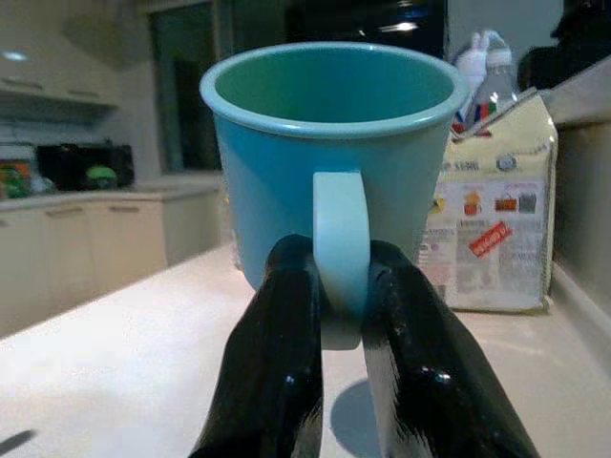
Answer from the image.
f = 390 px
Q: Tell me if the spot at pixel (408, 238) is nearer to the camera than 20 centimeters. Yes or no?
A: Yes.
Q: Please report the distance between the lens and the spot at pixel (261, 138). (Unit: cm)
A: 10.0 centimeters.
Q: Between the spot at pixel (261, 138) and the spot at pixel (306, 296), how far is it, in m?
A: 0.049 meters.
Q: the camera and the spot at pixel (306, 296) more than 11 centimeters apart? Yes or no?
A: No.
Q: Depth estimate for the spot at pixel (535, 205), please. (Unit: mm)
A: 388 millimeters.
